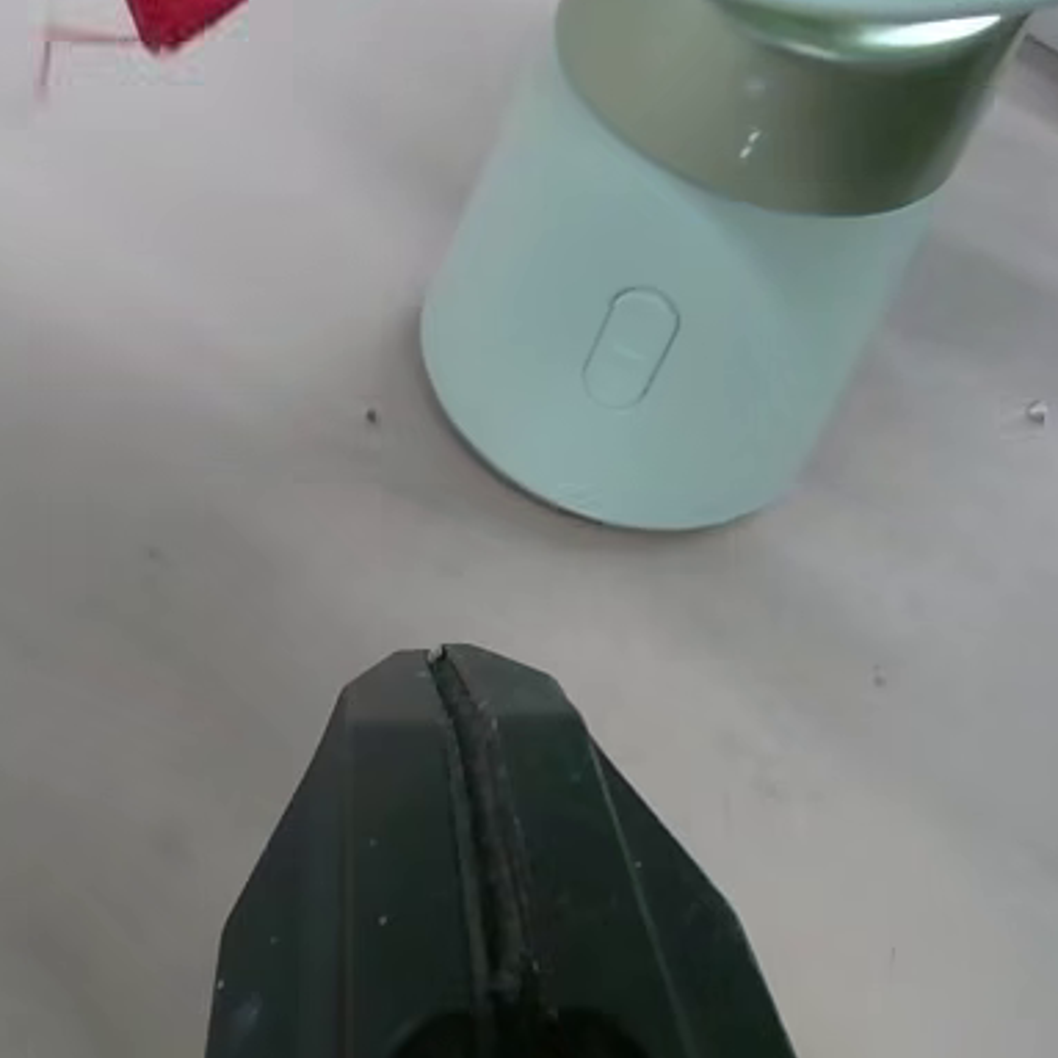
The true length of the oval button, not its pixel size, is 1.9 cm.
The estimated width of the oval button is 1.1 cm.
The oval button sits 17.1 cm from the camera.
